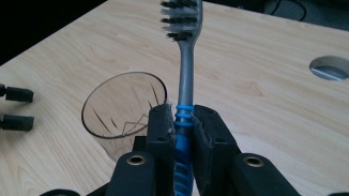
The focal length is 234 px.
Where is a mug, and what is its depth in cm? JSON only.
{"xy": [120, 117], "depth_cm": 24.6}
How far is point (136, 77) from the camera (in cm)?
22.2
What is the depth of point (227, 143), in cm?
7.4
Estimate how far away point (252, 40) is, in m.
0.377
